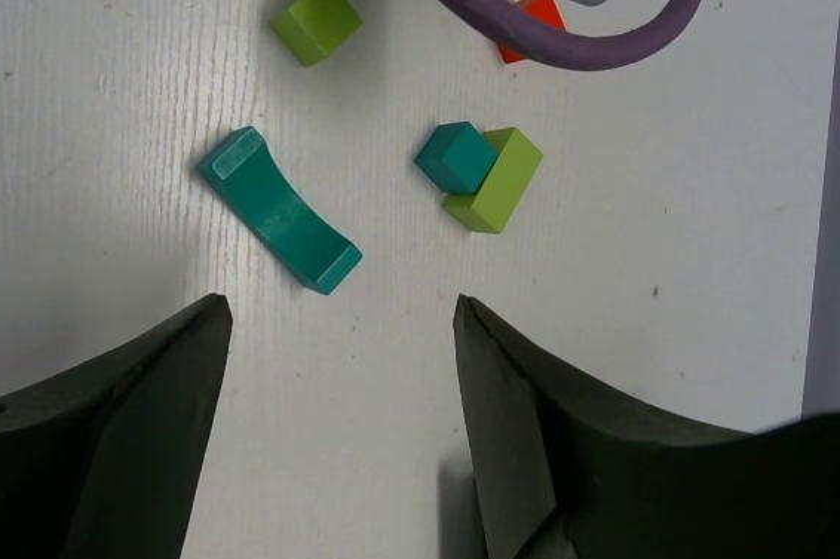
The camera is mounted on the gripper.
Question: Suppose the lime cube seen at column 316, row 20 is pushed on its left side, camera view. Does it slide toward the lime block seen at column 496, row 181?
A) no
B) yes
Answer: B)

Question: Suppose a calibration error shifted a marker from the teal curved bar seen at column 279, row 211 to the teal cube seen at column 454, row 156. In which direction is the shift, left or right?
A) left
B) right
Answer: B)

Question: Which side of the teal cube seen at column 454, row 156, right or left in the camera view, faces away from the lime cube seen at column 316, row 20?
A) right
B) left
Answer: A)

